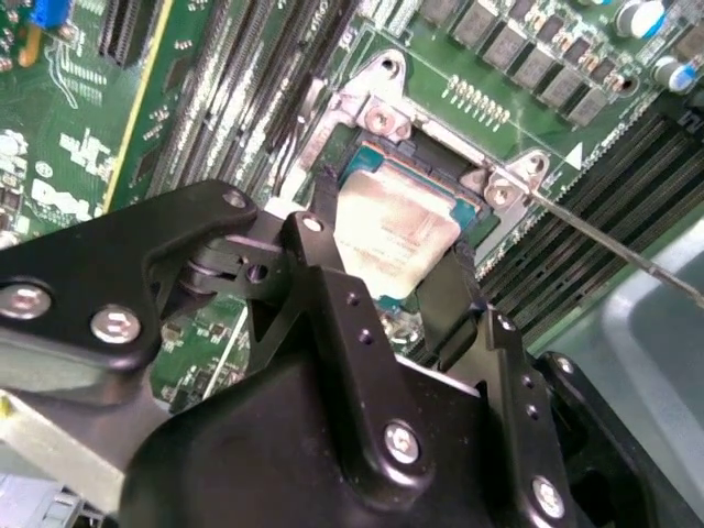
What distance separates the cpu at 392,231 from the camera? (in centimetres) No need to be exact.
I'd say 15 centimetres.
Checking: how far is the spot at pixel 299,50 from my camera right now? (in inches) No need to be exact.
5 inches.
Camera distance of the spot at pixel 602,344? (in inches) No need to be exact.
The spot at pixel 602,344 sits about 6 inches away.
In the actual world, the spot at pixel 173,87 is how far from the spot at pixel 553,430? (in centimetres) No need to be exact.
About 12 centimetres, straight-line.
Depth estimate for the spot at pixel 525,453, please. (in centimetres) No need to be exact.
7 centimetres or so.
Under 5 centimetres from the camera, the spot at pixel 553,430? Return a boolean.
false
